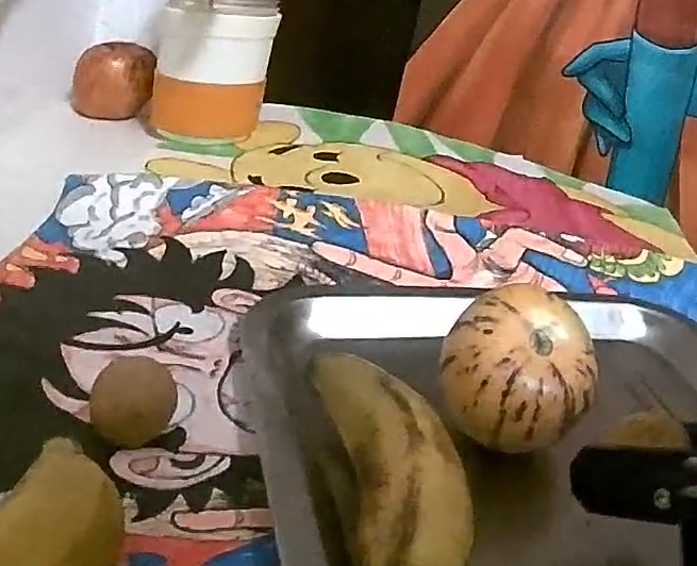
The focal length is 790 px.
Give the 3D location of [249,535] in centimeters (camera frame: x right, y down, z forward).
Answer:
(-2.8, 6.6, 20.4)

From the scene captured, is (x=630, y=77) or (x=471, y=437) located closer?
(x=471, y=437)

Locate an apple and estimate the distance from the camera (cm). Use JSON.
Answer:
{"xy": [114, 81], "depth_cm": 55.4}

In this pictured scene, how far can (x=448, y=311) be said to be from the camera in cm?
32.5

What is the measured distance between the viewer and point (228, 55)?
1.686 ft

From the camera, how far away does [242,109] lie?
1.774ft

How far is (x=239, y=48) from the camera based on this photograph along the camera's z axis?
1.687 ft

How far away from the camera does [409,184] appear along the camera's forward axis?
51.7cm

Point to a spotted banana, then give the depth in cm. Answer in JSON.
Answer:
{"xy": [399, 484], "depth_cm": 18.9}

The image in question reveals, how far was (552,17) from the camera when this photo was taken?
75.9cm

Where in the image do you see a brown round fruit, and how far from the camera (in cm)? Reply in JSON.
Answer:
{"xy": [134, 400], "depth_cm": 22.5}

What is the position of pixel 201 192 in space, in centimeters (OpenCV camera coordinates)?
(-7.4, -4.7, 39.1)

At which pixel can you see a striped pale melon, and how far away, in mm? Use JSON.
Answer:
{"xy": [519, 366], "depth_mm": 231}

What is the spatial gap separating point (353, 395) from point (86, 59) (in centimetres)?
43.3

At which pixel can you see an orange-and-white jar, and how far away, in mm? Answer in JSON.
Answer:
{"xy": [212, 66], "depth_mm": 514}

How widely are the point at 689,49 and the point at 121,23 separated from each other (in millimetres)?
538

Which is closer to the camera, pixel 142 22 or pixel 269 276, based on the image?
pixel 269 276

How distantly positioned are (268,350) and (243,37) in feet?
1.005

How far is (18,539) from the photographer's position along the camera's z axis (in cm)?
14.8

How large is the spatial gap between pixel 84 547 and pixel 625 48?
745mm

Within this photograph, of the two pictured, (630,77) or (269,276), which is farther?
(630,77)

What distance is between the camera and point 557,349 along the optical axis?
23.7 cm

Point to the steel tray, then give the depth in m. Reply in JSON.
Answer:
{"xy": [298, 518], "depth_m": 0.195}
